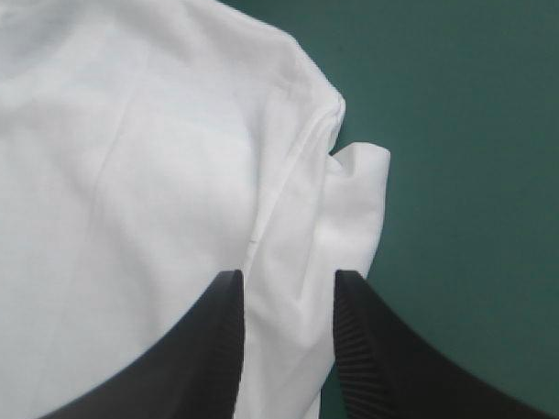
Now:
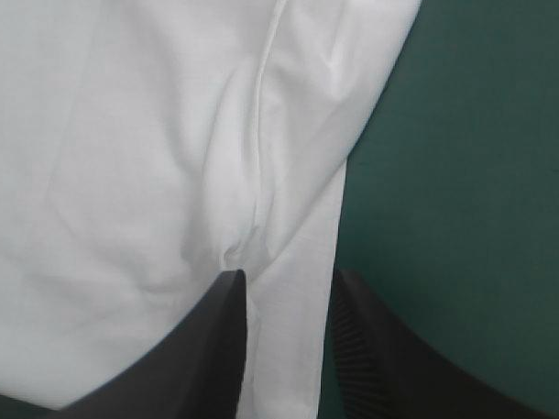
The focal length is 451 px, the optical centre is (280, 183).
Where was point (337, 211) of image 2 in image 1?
out of view
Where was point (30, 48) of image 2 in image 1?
[19, 269]
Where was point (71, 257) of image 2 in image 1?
out of view
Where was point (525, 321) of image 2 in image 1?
out of view
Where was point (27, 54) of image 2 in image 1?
[16, 276]
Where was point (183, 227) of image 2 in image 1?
out of view
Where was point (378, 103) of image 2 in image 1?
hidden
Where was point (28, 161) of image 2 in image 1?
[11, 387]
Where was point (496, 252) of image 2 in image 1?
out of view
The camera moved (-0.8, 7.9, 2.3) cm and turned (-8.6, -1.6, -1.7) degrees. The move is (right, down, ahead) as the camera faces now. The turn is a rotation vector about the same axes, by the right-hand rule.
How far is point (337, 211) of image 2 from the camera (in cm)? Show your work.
Match in image 1: out of view, so can't triangulate
Depth ≈ 21.6 cm
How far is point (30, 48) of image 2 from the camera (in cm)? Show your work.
Match in image 1: (19, 269)
Lens distortion: small
Without the rotation = (19, 269) rotated by (8.6, 1.6, 1.7) degrees = (38, 192)
Shift in y = 192 - 48 = 144 px
Pixels from centre = 192 - 183 = 9 px
Depth = (focal length · move down - pixels from centre · move ahead) / shift = (451 · 7.9 - 9 · 2.3) / 144 = (3562.9 - 20.7) / 144 = 3542.2 / 144 = 24.6 cm
